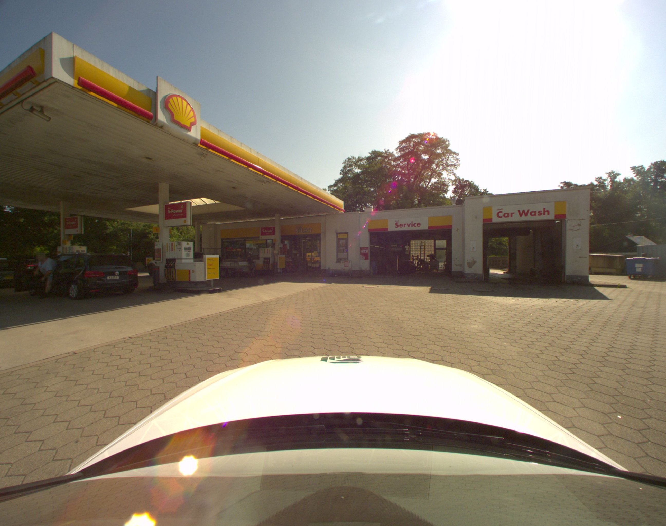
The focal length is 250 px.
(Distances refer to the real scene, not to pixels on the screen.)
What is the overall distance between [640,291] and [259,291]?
13177mm

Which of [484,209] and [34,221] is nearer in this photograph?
[484,209]

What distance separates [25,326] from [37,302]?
11.5 ft

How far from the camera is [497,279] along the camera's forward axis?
1220 cm

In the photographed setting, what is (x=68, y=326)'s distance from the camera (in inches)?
195

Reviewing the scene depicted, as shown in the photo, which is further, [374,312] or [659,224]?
[659,224]

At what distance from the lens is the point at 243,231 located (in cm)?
2224

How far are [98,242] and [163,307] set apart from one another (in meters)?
31.2

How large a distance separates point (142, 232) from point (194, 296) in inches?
1065

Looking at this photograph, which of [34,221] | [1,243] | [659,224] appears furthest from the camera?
[659,224]

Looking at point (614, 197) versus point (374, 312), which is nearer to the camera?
point (374, 312)

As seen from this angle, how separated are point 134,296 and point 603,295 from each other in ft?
49.5

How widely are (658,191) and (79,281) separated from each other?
360 ft

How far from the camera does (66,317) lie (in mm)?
5640

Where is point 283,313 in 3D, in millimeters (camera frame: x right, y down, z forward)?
(-1349, 1259, 6165)

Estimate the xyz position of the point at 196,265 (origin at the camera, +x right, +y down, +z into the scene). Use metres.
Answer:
(-5.83, 0.15, 10.34)

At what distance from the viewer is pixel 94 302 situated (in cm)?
737

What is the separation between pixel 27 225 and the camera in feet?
89.2

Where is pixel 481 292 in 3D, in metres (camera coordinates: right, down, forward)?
(4.99, 1.06, 8.62)

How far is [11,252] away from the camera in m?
27.1

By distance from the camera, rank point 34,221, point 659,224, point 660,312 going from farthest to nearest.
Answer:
point 659,224
point 34,221
point 660,312

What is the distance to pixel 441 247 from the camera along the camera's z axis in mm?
24294

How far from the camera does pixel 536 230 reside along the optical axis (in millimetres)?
14651
